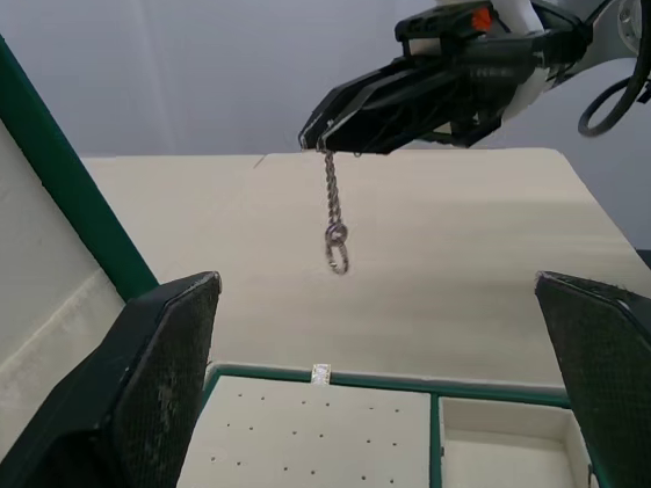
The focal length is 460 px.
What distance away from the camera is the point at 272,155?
2.032 ft

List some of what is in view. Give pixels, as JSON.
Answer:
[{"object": "thin silver link chain", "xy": [334, 221]}]

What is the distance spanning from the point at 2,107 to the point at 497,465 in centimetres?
24.6

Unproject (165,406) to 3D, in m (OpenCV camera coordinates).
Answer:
(-0.025, 0.025, 0.072)

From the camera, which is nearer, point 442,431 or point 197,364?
point 197,364

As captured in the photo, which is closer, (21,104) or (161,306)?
(161,306)

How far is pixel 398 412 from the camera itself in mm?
201

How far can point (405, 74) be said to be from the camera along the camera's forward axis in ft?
0.615

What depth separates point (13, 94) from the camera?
0.531 feet

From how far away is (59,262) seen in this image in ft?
0.605

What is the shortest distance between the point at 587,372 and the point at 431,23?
0.162 meters

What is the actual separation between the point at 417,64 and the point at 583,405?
15.8 centimetres

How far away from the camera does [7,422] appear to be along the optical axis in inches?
6.39

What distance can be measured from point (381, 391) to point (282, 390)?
0.153 ft

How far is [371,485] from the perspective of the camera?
0.178m

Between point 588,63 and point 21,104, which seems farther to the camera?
point 588,63

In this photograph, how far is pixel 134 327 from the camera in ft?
0.235

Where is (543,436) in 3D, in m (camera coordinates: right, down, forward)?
(0.101, 0.089, 0.208)
